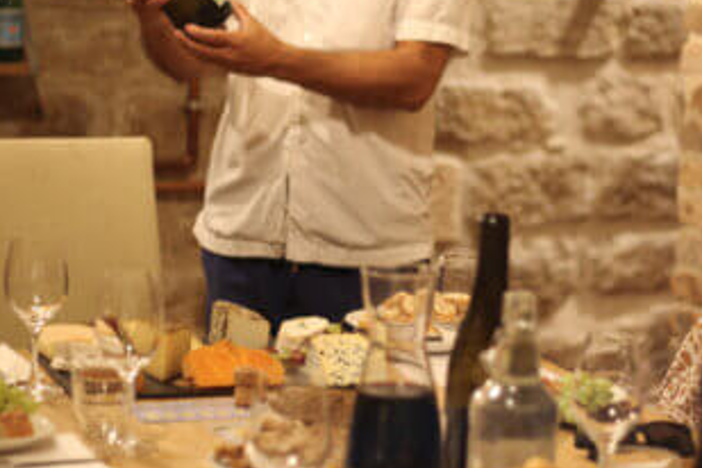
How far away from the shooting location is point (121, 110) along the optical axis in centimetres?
438

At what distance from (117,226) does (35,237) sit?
0.48 feet

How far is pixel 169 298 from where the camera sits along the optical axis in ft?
14.5

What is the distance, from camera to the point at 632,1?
4591 mm

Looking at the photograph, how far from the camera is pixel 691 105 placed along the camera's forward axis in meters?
3.68

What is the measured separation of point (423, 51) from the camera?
10.8 ft

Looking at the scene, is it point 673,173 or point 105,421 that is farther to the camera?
point 673,173

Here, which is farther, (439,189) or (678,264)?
(439,189)

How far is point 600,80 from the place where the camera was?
458 centimetres

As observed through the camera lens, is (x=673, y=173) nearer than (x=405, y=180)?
No

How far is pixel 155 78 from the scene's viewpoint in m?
4.39

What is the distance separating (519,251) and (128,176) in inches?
59.4

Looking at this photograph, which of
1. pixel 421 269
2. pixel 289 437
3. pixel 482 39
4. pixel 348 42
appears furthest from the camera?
pixel 482 39

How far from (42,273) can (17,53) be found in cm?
206

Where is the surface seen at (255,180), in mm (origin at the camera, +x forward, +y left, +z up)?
(3414, 179, 101)

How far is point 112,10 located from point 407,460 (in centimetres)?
275

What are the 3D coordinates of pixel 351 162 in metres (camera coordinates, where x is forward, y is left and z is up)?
(3.36, 0.00, 0.13)

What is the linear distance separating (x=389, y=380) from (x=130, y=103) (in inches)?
107

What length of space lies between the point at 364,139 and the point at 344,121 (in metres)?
0.05

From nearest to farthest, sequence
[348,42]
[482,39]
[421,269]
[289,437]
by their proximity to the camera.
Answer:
[289,437] → [421,269] → [348,42] → [482,39]

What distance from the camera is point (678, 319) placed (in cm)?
374

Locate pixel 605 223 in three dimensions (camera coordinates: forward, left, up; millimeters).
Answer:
(4657, -658, 26)

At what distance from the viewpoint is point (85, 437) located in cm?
212
